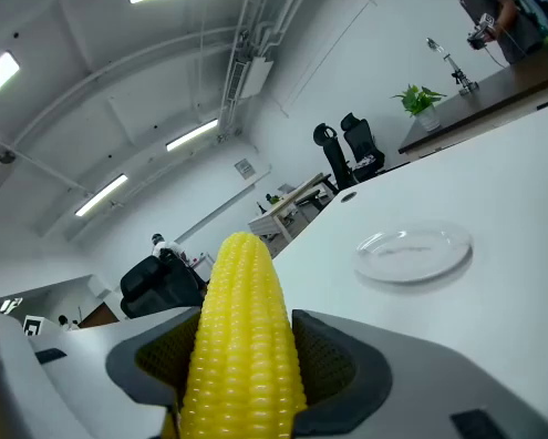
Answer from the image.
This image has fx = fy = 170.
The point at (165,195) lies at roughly 388.8 cm from the camera.
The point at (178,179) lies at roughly 409.0 cm from the camera.
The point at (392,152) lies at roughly 243.2 cm from the camera.
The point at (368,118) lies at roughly 236.9 cm from the camera.
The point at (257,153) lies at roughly 520.5 cm from the camera.
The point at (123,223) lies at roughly 330.9 cm from the camera.
